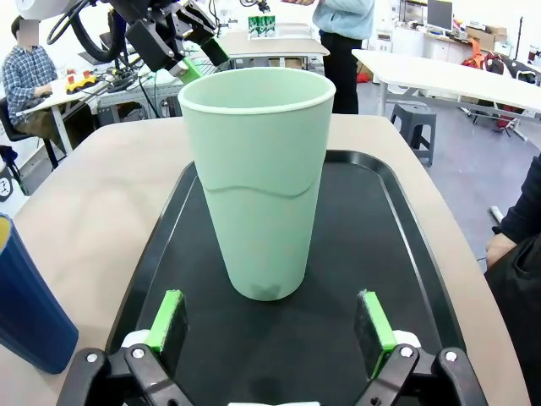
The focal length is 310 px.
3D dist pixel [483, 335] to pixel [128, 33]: 42.9 centimetres.
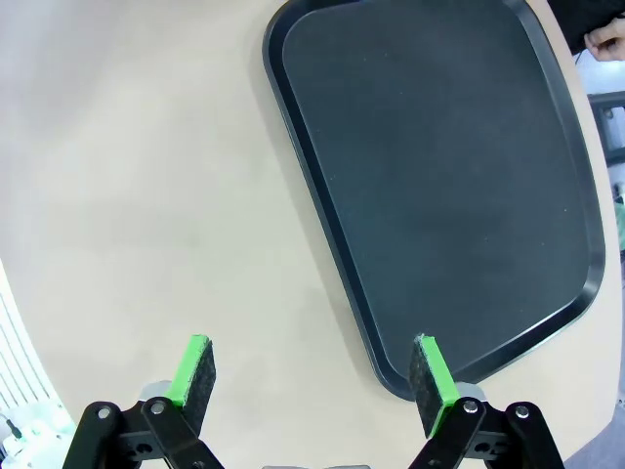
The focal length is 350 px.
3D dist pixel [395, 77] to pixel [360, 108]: 4.0 centimetres.
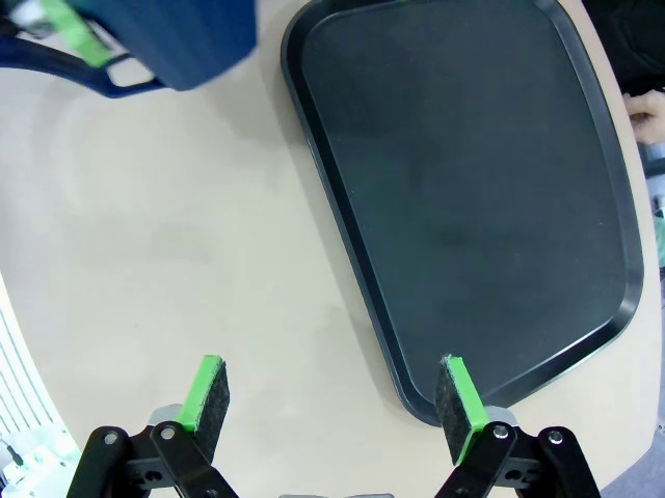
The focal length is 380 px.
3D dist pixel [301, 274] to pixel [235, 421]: 12.6 centimetres.
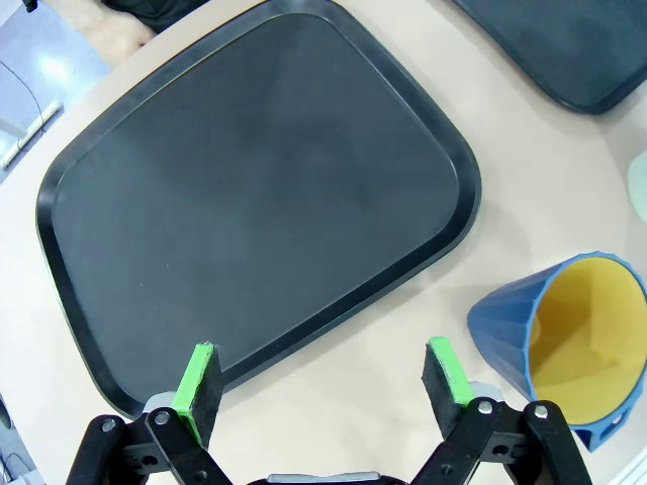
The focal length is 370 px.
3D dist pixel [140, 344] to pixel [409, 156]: 25.4 centimetres.
